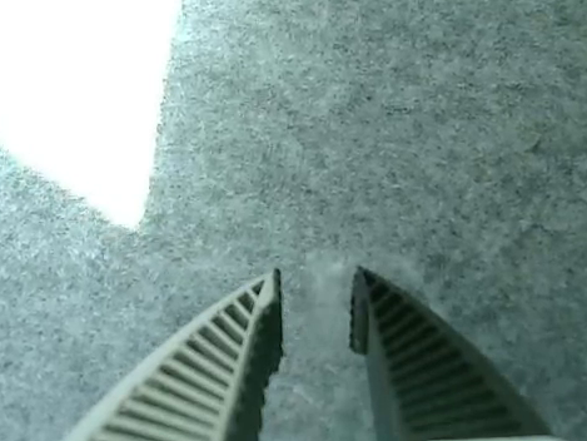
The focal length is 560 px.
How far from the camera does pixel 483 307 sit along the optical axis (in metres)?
0.184

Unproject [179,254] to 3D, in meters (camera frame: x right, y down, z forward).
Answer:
(-0.039, 0.012, 0.200)

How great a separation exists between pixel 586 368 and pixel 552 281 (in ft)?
0.094

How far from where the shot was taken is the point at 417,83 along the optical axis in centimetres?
21.5

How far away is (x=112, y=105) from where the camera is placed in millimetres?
222

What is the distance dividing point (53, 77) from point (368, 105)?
0.410ft

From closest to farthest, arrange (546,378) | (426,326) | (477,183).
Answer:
(426,326)
(546,378)
(477,183)

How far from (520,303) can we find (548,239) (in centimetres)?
2.5

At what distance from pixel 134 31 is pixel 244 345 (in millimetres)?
169

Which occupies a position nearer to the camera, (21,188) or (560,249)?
(560,249)

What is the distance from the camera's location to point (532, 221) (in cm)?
19.2

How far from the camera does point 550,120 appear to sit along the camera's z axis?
204 mm

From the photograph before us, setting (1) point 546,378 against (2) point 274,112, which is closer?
(1) point 546,378

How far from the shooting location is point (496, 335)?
0.181 meters

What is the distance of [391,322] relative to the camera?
11.3cm

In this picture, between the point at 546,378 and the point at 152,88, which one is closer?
the point at 546,378

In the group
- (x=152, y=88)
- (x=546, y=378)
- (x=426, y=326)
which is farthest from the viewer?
(x=152, y=88)

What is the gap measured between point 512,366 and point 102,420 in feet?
0.431

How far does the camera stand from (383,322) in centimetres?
11.4

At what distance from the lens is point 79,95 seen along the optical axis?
22.4 centimetres

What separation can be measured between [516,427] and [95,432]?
63 mm

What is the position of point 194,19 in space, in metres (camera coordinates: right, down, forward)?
(-0.041, -0.083, 0.233)

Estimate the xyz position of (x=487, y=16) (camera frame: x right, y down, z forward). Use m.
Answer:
(0.078, -0.082, 0.222)
